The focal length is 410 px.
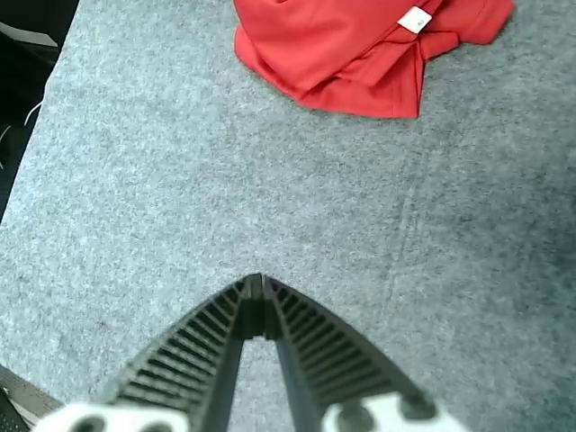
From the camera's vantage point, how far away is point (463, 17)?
276 millimetres

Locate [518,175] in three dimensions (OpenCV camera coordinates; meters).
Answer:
(0.153, -0.027, 0.268)

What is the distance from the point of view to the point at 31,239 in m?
0.393

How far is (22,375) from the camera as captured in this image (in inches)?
14.57

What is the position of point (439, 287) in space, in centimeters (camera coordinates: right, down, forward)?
(10.2, 4.7, 27.1)

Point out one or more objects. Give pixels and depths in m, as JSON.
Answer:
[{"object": "grey table", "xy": [136, 180], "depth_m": 0.365}, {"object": "red shirt", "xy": [342, 46], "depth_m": 0.276}]

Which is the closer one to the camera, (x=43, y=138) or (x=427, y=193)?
(x=427, y=193)

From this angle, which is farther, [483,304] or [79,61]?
[79,61]

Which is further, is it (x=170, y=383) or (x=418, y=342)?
(x=418, y=342)

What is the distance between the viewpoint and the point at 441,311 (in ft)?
0.881

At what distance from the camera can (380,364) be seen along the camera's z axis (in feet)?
0.299

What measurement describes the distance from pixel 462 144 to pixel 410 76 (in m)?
0.061

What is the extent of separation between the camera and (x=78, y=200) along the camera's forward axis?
38.2 cm

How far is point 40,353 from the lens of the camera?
367 millimetres

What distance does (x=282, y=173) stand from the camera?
32.0 centimetres

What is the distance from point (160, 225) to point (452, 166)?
236 millimetres

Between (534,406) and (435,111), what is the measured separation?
0.199 metres

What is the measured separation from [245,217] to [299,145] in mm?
71
